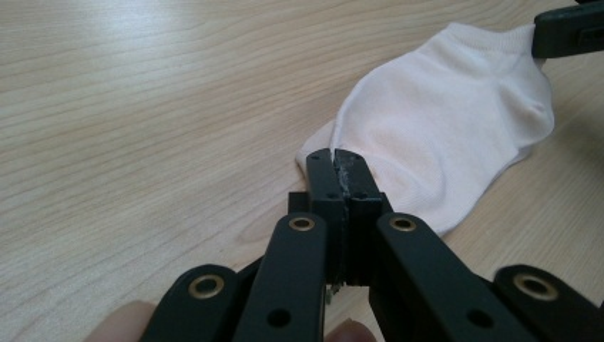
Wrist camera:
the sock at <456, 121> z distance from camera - 0.186 m.
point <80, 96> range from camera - 0.140 m.
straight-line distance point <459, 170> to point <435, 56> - 0.078 m.
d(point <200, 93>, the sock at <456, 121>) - 0.149 m.
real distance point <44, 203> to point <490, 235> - 0.207 m.
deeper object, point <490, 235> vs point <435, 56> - Point <435, 56>.
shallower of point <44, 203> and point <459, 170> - Point <44, 203>.
